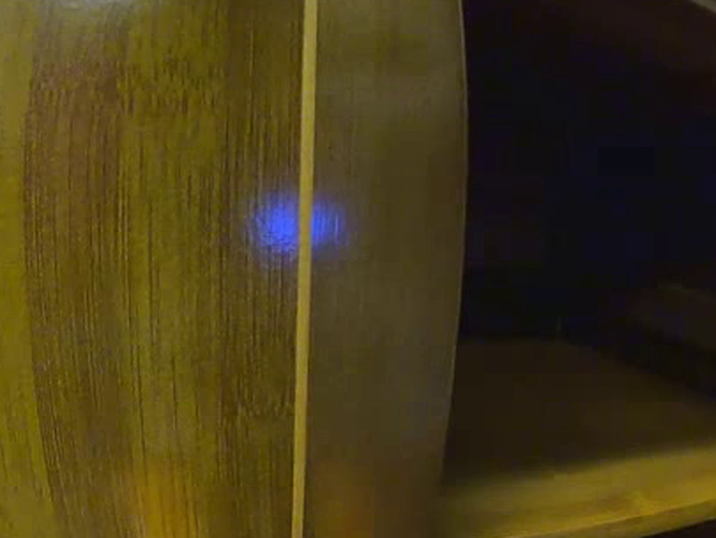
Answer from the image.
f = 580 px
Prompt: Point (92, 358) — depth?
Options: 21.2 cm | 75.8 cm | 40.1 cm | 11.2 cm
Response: 11.2 cm

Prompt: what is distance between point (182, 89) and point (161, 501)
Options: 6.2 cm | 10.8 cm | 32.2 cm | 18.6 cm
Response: 10.8 cm

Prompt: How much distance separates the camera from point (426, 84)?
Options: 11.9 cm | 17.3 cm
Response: 11.9 cm

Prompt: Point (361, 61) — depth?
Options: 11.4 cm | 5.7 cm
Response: 11.4 cm

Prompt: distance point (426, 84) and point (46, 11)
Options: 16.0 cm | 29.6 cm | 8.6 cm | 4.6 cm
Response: 8.6 cm

